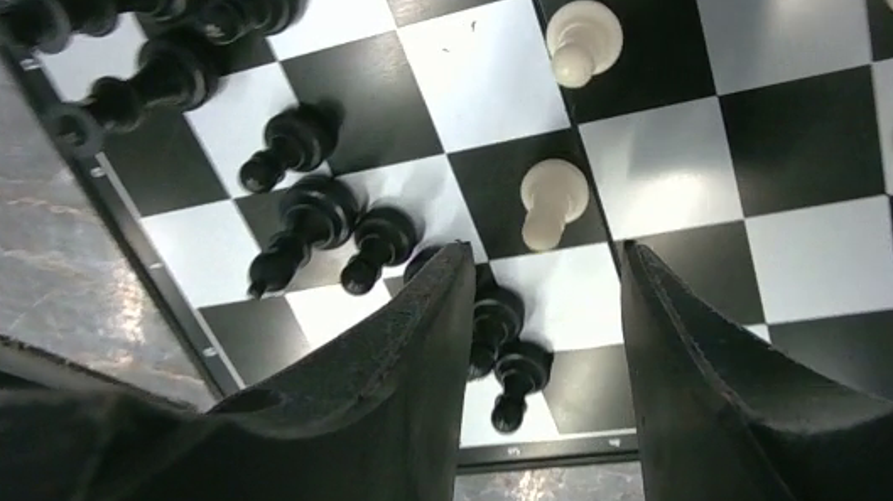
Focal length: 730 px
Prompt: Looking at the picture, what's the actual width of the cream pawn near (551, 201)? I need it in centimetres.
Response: 1.5 cm

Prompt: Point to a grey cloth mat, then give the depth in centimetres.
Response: Not visible

